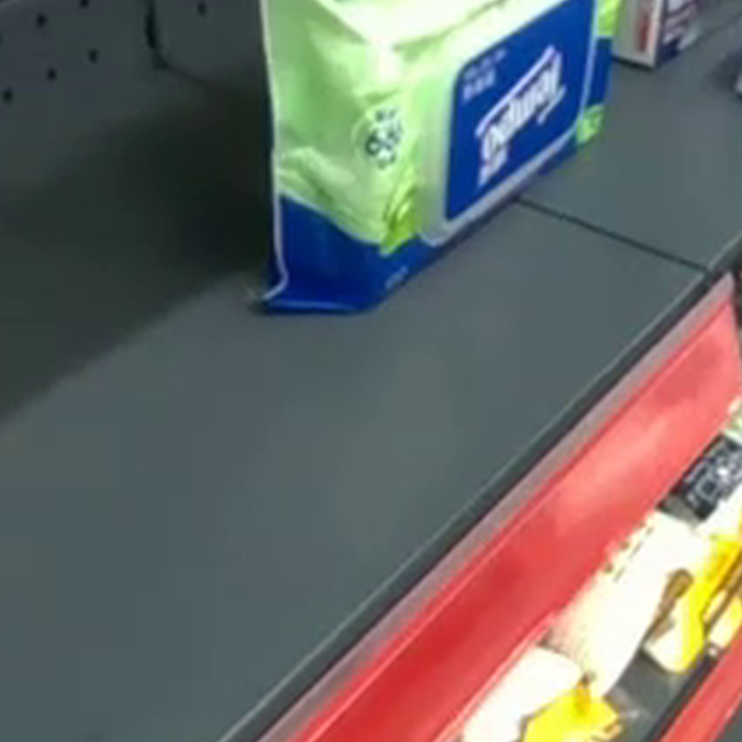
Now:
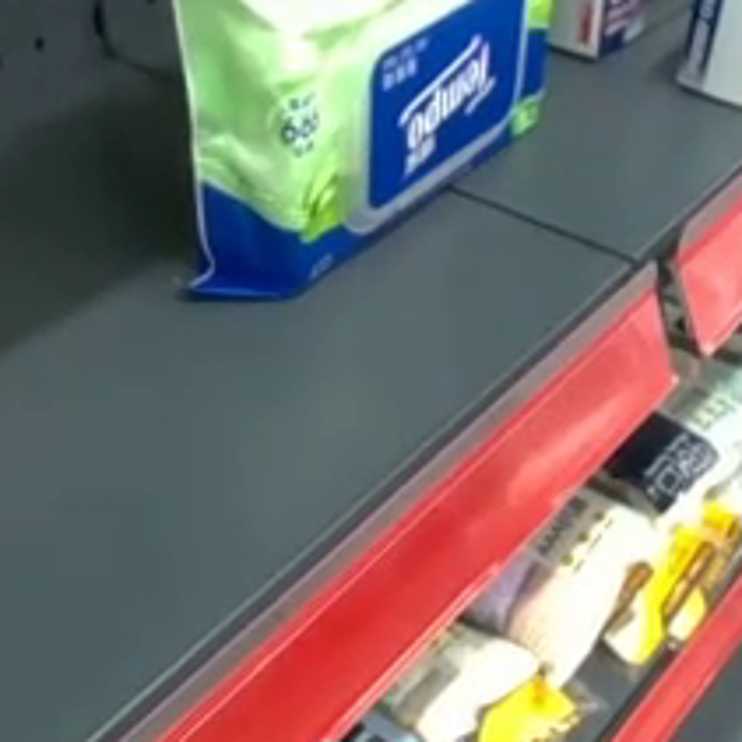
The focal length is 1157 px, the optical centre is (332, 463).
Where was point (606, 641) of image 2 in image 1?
[647, 649]
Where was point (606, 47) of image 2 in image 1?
[663, 55]
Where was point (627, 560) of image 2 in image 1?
[668, 568]
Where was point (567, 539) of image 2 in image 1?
[608, 548]
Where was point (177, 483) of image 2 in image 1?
[267, 499]
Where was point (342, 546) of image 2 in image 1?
[439, 562]
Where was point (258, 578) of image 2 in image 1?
[357, 595]
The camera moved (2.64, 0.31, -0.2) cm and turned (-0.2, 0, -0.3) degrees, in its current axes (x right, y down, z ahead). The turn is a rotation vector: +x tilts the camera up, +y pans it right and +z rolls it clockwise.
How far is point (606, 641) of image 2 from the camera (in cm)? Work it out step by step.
Match in image 1: (647, 649)
Lens distortion: small
Corrected for the turn = (647, 649) rotated by (0.2, 0, 0.3) degrees = (646, 647)
Shift in x = 646 − 606 = 40 px
Pixels from centre = 646 − 332 = 314 px
Depth = (focal length × move right − pixels from centre × move ahead) ÷ shift = (1157 × 2.64 − 314 × (-0.2)) ÷ 40 = (3054.48 − (-62.8)) ÷ 40 = 3117.28 ÷ 40 = 77.9 cm
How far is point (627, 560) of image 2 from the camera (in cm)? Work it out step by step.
Match in image 1: (668, 568)
Lens distortion: small
Corrected for the turn = (668, 568) rotated by (0.2, 0, 0.3) degrees = (667, 566)
Shift in x = 667 − 627 = 40 px
Pixels from centre = 667 − 332 = 335 px
Depth = (focal length × move right − pixels from centre × move ahead) ÷ shift = (1157 × 2.64 − 335 × (-0.2)) ÷ 40 = (3054.48 − (-67)) ÷ 40 = 3121.48 ÷ 40 = 78.0 cm
